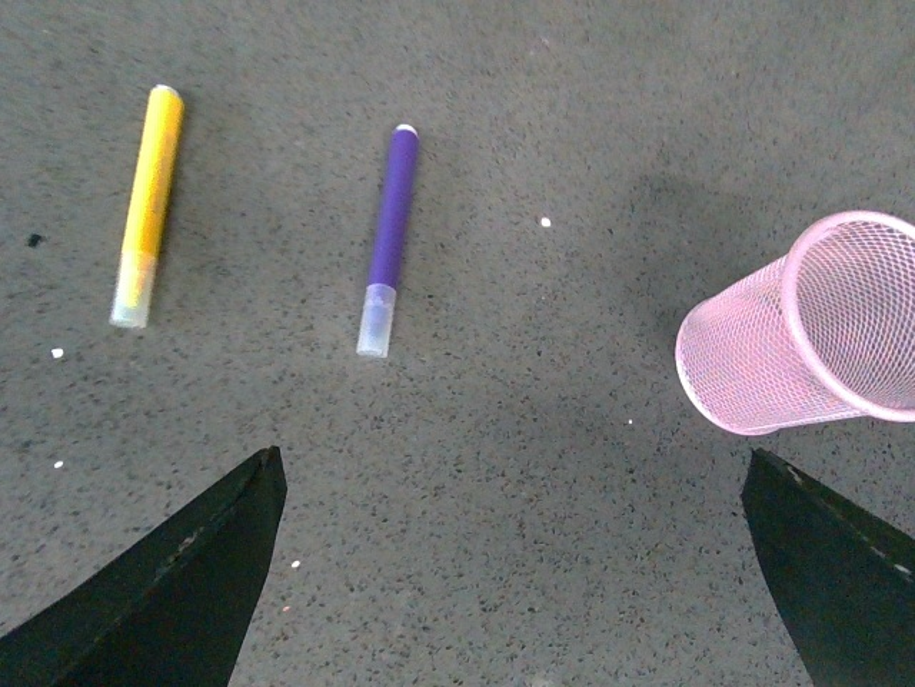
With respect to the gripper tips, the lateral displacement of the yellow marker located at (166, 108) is 16.0 cm to the left.
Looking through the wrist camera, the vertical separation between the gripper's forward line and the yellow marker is 3.2 cm up.
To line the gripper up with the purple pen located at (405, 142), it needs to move 3.7 cm to the left.
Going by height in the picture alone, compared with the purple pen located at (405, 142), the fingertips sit lower.
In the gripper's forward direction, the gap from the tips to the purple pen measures 24.8 cm.
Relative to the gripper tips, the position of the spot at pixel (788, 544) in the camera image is lower.
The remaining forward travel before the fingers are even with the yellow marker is 24.1 cm.
